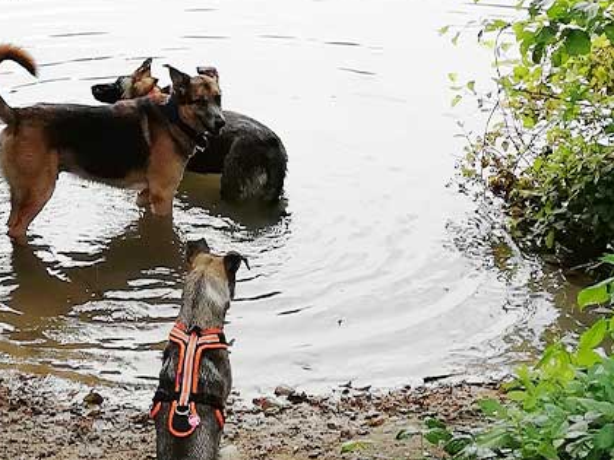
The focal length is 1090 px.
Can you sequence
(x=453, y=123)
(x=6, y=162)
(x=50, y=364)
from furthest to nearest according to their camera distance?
(x=453, y=123)
(x=6, y=162)
(x=50, y=364)

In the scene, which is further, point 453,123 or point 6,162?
point 453,123

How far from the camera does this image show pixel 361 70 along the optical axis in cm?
1109

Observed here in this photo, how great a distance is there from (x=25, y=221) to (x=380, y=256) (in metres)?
2.72

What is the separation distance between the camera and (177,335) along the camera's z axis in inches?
193

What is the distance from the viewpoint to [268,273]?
801 centimetres

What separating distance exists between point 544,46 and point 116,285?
388 centimetres

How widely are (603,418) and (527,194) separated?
469 cm

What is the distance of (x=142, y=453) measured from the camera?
222 inches

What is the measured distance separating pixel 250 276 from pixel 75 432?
2411mm

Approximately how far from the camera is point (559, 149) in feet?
24.7

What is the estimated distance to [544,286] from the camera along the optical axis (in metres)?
7.71

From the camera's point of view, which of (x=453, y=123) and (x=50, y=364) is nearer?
(x=50, y=364)

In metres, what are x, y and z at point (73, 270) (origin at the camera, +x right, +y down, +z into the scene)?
(-1.75, 0.31, 8.10)

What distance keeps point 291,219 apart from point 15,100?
135 inches

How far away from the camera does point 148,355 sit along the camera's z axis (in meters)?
7.03

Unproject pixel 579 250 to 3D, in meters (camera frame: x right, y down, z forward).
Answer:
(1.86, 0.13, 7.83)

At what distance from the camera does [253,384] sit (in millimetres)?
6712

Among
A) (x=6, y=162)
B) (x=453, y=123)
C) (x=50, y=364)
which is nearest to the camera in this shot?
(x=50, y=364)

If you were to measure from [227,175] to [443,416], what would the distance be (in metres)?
3.74

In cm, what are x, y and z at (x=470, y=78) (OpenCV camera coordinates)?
(156, -148, 1077)

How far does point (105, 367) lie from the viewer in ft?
22.5
